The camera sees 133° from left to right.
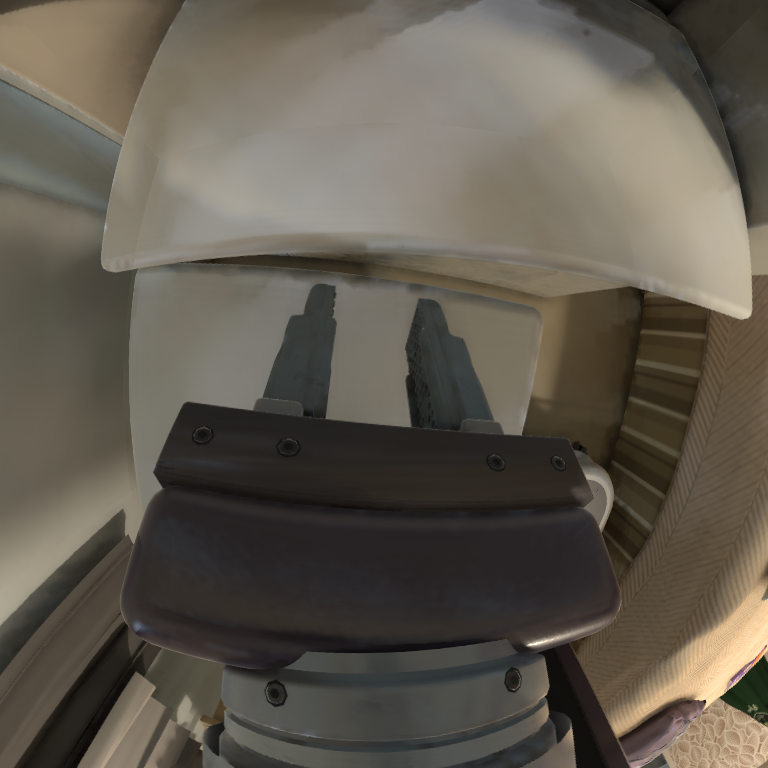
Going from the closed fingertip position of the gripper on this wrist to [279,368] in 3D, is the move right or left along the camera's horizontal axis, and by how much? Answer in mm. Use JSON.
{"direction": "left", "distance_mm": 24}

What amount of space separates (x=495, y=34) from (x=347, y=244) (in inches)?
6.42

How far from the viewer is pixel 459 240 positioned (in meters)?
0.131

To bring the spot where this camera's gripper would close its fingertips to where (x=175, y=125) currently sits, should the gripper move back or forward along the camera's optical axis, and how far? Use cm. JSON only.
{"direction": "back", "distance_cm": 3.3}

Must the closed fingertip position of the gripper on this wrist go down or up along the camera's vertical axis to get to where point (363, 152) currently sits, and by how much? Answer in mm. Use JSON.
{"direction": "up", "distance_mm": 73}

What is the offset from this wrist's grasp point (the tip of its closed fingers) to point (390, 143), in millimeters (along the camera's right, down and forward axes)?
(8, -77, -28)

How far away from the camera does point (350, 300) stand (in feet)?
0.759

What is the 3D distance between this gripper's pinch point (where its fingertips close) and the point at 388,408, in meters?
0.106

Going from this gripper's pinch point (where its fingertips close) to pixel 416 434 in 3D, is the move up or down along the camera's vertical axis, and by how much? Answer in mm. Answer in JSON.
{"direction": "down", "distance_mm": 41}

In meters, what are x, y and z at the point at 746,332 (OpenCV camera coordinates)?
(0.649, -0.092, 0.331)

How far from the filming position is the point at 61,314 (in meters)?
0.302

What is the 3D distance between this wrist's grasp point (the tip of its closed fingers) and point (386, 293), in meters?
0.087

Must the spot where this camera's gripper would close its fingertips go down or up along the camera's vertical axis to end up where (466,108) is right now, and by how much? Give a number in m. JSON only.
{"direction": "up", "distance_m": 0.102}

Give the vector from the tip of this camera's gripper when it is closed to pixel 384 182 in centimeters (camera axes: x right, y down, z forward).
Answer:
(0.5, -5.7, -2.5)

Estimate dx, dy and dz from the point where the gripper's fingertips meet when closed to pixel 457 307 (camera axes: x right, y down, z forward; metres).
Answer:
(0.058, -0.025, 0.081)

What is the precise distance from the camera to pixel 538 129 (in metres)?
0.118

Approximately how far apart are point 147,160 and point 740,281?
0.382 metres

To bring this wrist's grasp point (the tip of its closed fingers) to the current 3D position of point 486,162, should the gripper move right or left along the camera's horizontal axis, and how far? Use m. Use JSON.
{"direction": "right", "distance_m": 0.052}

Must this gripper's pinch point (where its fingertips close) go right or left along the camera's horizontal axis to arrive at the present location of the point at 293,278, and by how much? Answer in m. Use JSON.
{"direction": "left", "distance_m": 0.061}

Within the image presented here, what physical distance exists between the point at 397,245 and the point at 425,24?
0.145 meters
